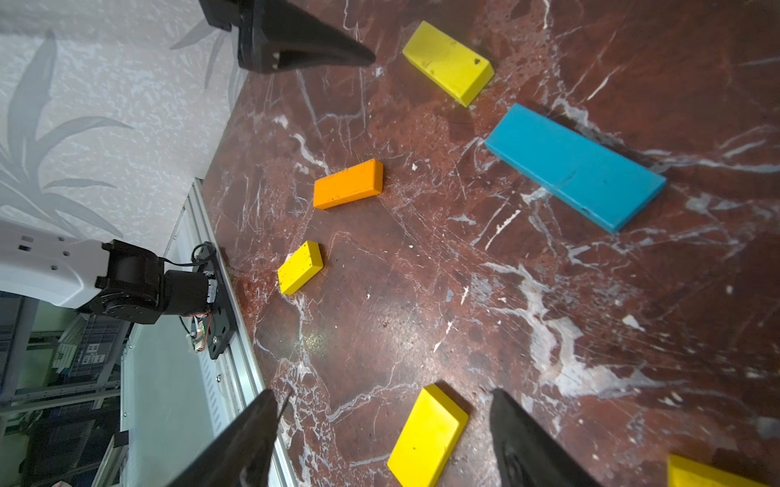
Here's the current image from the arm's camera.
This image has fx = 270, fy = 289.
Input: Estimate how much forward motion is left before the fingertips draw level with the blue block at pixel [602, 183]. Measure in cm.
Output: 7.8 cm
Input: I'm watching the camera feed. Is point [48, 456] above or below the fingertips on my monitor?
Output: below
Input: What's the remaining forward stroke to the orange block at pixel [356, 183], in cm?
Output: 19.7 cm
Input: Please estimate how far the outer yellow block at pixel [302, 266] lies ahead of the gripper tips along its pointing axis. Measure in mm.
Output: 190 mm
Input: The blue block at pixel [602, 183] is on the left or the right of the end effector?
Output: right
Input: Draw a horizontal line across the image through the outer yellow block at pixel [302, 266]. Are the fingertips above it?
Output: no
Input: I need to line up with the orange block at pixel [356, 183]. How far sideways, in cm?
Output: 2.6 cm left
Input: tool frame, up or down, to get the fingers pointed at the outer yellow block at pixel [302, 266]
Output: down
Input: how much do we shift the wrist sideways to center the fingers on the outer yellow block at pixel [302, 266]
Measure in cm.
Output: 8.6 cm left
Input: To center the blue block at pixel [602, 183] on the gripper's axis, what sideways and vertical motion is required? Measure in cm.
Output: 11.4 cm right, 5.1 cm up
